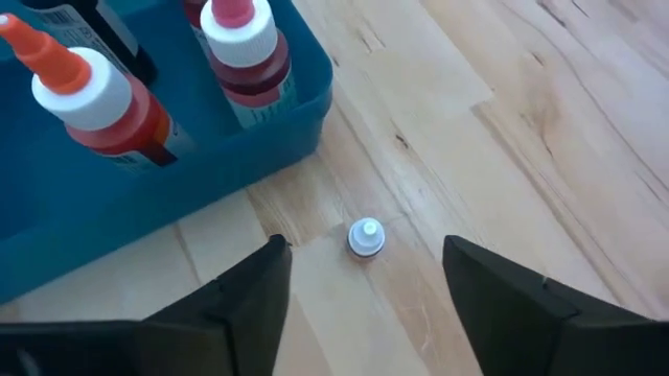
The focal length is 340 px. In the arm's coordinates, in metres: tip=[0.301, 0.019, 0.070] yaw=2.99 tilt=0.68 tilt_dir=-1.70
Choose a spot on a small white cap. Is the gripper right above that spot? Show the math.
Small white cap: at (365, 237)
Going straight down, the gripper lands at: (356, 271)
Error right in the picture ≈ 0.003 m
Error up in the picture ≈ 0.014 m
Picture right, in the arm's axes = (cos(yaw), sin(yaw)) = (cos(2.99), sin(2.99)) = (-0.989, 0.151)
Picture up, in the arm's axes = (-sin(yaw), cos(yaw)) = (-0.151, -0.989)
Move = error right × picture right + error up × picture up = 0.003 × (-0.989, 0.151) + 0.014 × (-0.151, -0.989) = (-0.005, -0.013) m
Target = tip + move = (0.301, 0.019) + (-0.005, -0.013) = (0.296, 0.006) m
Distance to move = √((-0.005)² + (-0.013)²) = 0.014 m
Lined up (within 0.02 m)? 0.014 < 0.02, so yes
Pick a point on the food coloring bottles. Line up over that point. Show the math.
Food coloring bottles: at (106, 99)
Going straight down, the gripper lands at: (356, 271)
Error right in the picture ≈ -0.092 m
Error up in the picture ≈ 0.051 m
Picture right, in the arm's axes = (cos(yaw), sin(yaw)) = (cos(2.99), sin(2.99)) = (-0.989, 0.151)
Picture up, in the arm's axes = (-sin(yaw), cos(yaw)) = (-0.151, -0.989)
Move = error right × picture right + error up × picture up = -0.092 × (-0.989, 0.151) + 0.051 × (-0.151, -0.989) = (0.083, -0.064) m
Target = tip + move = (0.301, 0.019) + (0.083, -0.064) = (0.384, -0.045) m
Distance to move = √(0.083² + (-0.064)²) = 0.105 m
Already lined up (within 0.02 m)? 0.105 ≥ 0.02, so no
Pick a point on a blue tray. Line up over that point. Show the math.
Blue tray: at (158, 198)
Going straight down, the gripper lands at: (356, 271)
Error right in the picture ≈ -0.094 m
Error up in the picture ≈ 0.029 m
Picture right, in the arm's axes = (cos(yaw), sin(yaw)) = (cos(2.99), sin(2.99)) = (-0.989, 0.151)
Picture up, in the arm's axes = (-sin(yaw), cos(yaw)) = (-0.151, -0.989)
Move = error right × picture right + error up × picture up = -0.094 × (-0.989, 0.151) + 0.029 × (-0.151, -0.989) = (0.089, -0.043) m
Target = tip + move = (0.301, 0.019) + (0.089, -0.043) = (0.390, -0.024) m
Distance to move = √(0.089² + (-0.043)²) = 0.099 m
Already lined up (within 0.02 m)? 0.099 ≥ 0.02, so no
